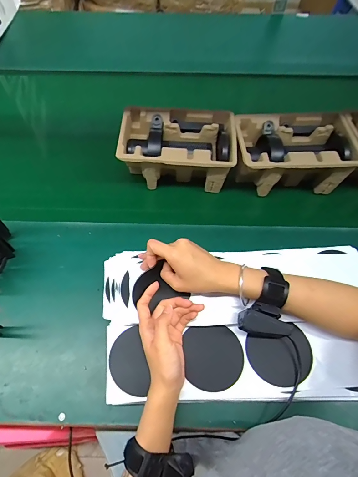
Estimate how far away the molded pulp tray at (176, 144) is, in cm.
60.8
